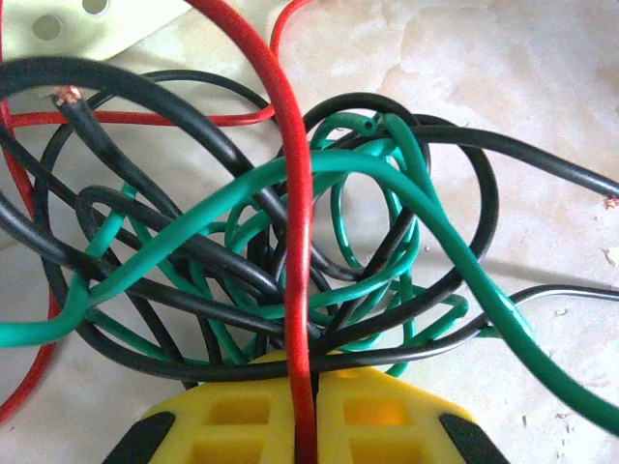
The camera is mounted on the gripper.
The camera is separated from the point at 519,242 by 0.124 m.
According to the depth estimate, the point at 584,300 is 0.121 m from the camera.
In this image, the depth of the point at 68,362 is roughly 0.100 m.
